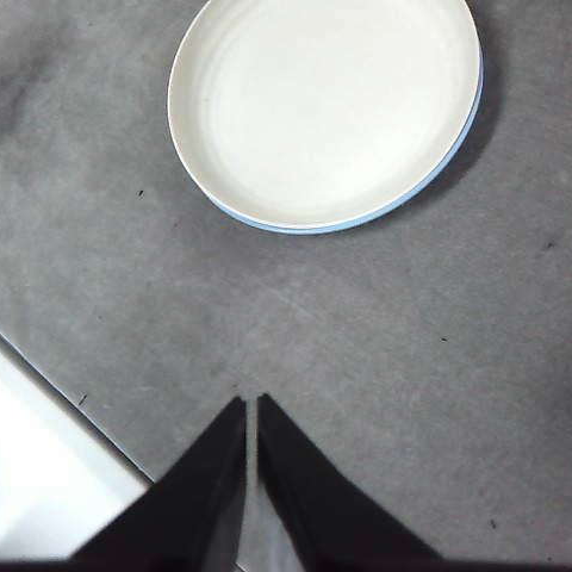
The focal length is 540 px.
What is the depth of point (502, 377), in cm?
29.5
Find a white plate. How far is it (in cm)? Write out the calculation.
Location: (317, 110)
Edges: (168, 116), (472, 116)
Span in the image = 472 - 168 = 304 px
Real span ≈ 20.0 cm
Distance = focal length · real span / span in the image = 540 · 20.0 / 304 = 35.5 cm
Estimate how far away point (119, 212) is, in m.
0.413
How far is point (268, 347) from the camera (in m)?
0.345
